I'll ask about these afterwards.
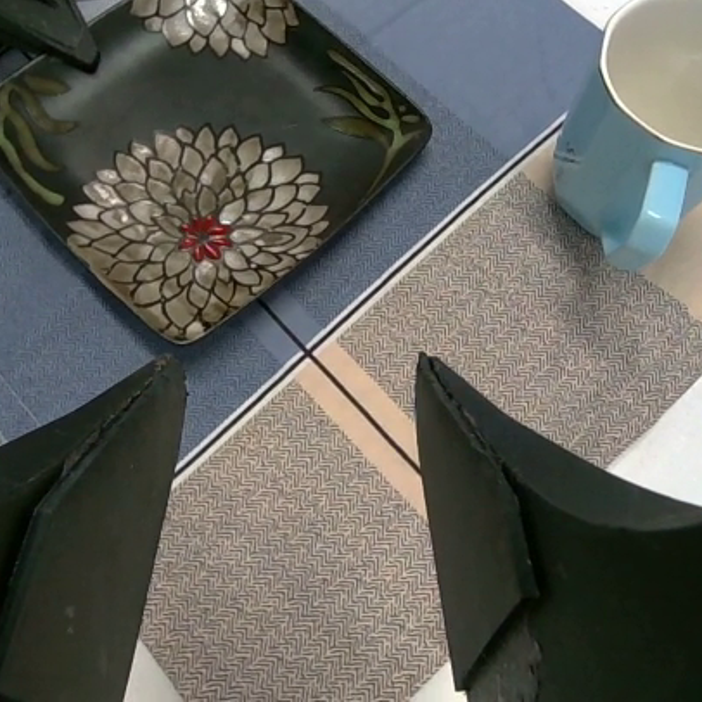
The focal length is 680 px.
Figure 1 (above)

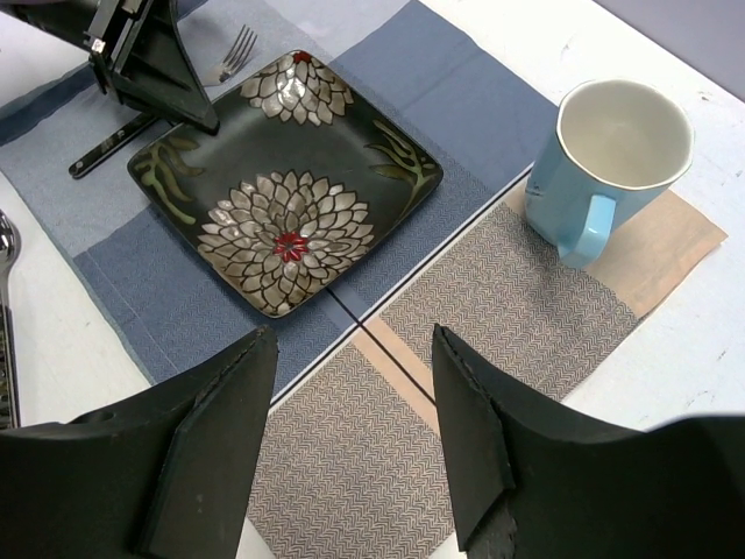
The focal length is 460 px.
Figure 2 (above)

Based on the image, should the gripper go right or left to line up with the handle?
right
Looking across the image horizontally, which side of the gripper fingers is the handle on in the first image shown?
right
